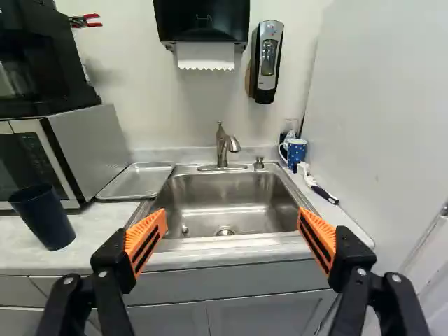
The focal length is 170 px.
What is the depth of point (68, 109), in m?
0.549
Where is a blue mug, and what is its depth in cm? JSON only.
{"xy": [296, 145], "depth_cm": 78.8}
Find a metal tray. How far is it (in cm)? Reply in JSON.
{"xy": [141, 181], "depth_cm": 76.1}
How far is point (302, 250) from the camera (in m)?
0.445
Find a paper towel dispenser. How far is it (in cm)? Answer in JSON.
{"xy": [192, 20], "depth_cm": 50.9}
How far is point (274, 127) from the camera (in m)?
0.912
